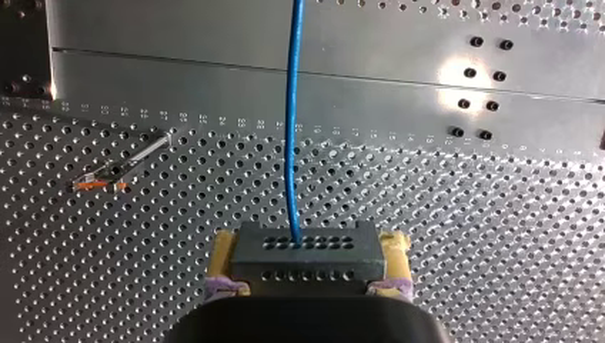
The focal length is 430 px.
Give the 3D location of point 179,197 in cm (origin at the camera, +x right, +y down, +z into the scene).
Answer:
(-13.7, 1.6, 47.2)

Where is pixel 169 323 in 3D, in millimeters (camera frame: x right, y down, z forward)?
(-163, 169, 520)

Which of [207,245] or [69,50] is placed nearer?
[69,50]

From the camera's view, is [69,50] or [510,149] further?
[510,149]

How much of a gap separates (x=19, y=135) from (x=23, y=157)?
0.95 inches

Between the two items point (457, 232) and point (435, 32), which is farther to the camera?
point (457, 232)

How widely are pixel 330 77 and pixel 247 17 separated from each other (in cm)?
9.9

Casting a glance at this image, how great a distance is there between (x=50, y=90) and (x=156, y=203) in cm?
15.2

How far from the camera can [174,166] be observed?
46.5cm

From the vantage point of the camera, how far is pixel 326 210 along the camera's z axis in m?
0.479

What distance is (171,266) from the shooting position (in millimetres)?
500

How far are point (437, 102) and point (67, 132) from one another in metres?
0.386

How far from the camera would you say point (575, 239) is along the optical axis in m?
0.493

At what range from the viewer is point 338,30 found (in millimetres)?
421

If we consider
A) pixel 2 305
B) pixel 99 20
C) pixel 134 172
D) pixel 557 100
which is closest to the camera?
pixel 134 172

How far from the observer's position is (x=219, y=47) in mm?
425

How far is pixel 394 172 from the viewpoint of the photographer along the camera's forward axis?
1.530ft

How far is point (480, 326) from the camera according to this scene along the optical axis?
1.739 ft

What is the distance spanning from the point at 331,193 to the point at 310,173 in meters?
0.033

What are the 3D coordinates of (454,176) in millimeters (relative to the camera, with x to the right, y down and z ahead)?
(163, -8, 468)

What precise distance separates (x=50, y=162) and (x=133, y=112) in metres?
0.107

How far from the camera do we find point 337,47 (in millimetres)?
426

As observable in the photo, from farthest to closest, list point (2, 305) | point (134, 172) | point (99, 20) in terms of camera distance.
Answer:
point (2, 305) → point (99, 20) → point (134, 172)
